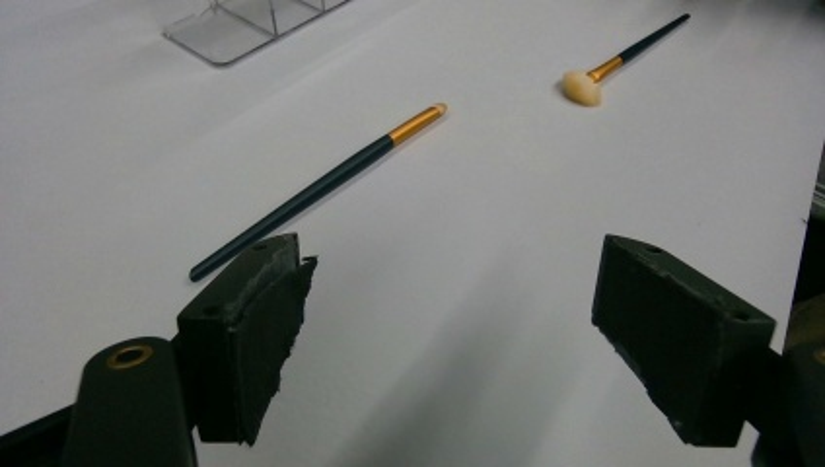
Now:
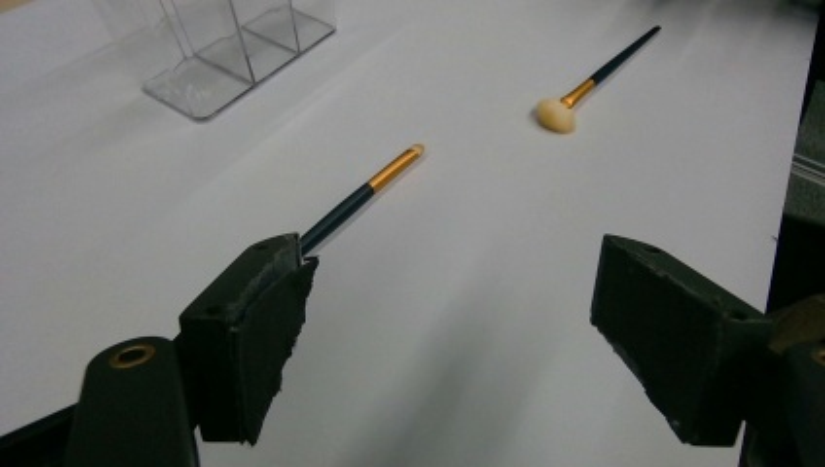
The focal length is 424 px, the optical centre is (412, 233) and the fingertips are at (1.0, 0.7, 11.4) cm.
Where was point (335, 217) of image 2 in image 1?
[350, 166]
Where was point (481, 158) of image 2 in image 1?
[504, 122]
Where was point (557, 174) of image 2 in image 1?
[581, 143]
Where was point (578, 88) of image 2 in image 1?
[606, 64]
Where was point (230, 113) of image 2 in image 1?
[250, 62]
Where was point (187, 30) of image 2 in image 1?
out of view
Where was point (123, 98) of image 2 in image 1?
[142, 39]
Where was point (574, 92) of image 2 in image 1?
[602, 67]
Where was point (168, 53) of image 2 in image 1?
[193, 2]
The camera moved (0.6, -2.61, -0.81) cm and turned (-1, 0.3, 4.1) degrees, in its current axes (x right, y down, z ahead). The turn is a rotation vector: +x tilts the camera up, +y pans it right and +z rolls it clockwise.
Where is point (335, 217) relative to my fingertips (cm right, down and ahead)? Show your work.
Match in image 1: (350, 166)
Lens distortion: small
With the camera's turn undone = (350, 166) rotated by (1, -0.3, -4.1) degrees = (343, 163)
Disparity in y = 163 - 217 = -54 px
Pixels from centre = 163 - 233 = -70 px
Depth = (focal length · move down - pixels from centre · move ahead) / disparity = (424 · (-2.61) - (-70) · (-0.81)) / (-54) = (-1106.64 - 56.7) / (-54) = -1163.34 / (-54) = 21.5 cm
Right of the camera = (x - centre x) · depth / focal length = (335 - 412) · 21.5 / 424 = -3.9 cm
Down from the camera = (y - centre y) · depth / focal length = (217 - 233) · 21.5 / 424 = -0.8 cm
From the fingertips = (right, down, depth) - fingertips = (-3.9, -0.8, 21.5) - (1.0, 0.7, 11.4) = (-4.9, -1.5, 10.1) cm
Would closing now pinch that exact spot? no
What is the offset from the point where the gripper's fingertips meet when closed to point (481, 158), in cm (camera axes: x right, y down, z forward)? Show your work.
Match in image 1: (504, 122)
Lens distortion: small
With the camera's turn undone = (504, 122) rotated by (1, -0.3, -4.1) degrees = (494, 108)
Disparity in y = 108 - 158 = -50 px
Pixels from centre = 108 - 233 = -125 px
Depth = (focal length · move down - pixels from centre · move ahead) / disparity = (424 · (-2.61) - (-125) · (-0.81)) / (-50) = (-1106.64 - 101.25) / (-50) = -1207.89 / (-50) = 24.2 cm
Right of the camera = (x - centre x) · depth / focal length = (481 - 412) · 24.2 / 424 = 3.9 cm
Down from the camera = (y - centre y) · depth / focal length = (158 - 233) · 24.2 / 424 = -4.3 cm
From the fingertips = (right, down, depth) - fingertips = (3.9, -4.3, 24.2) - (1.0, 0.7, 11.4) = (2.9, -5.0, 12.8) cm
Would closing now pinch that exact spot? no
